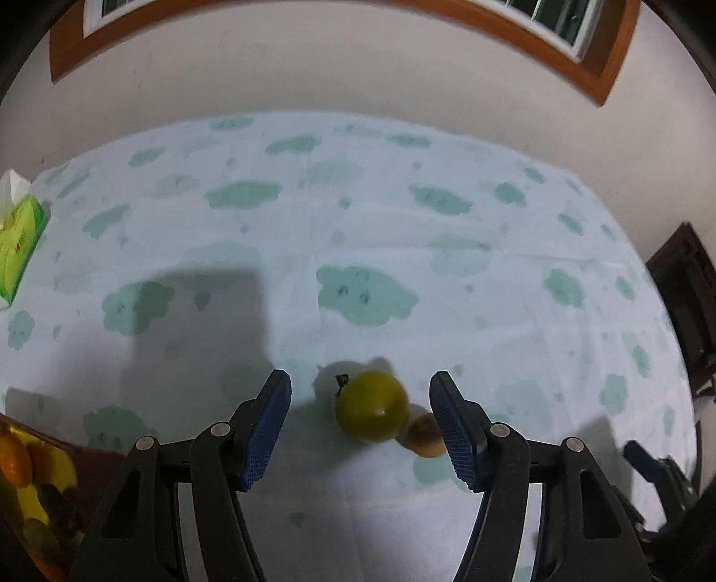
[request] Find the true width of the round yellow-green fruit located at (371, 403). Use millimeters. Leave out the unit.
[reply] 33
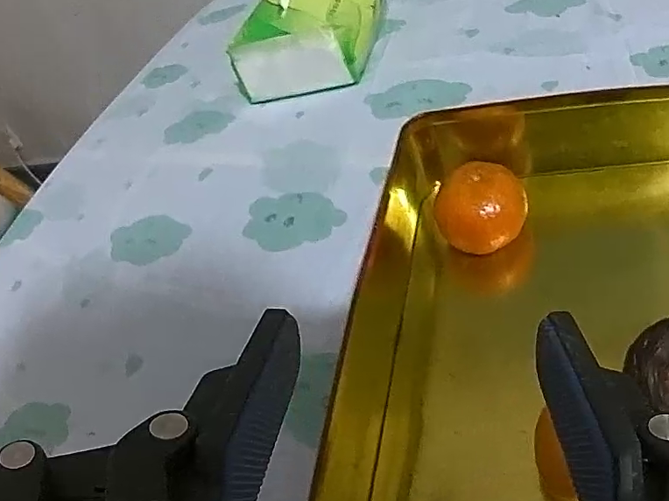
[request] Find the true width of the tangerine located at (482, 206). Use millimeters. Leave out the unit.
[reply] 42
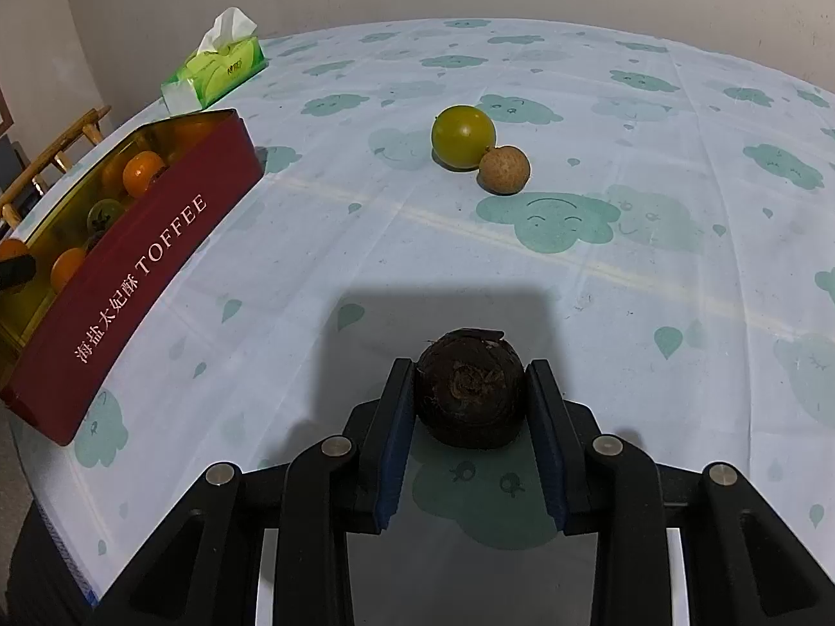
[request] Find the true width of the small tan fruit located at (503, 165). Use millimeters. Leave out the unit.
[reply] 26
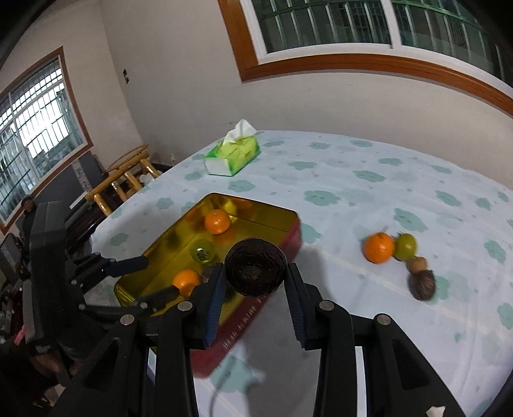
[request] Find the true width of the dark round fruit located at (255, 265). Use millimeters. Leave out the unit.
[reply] 37
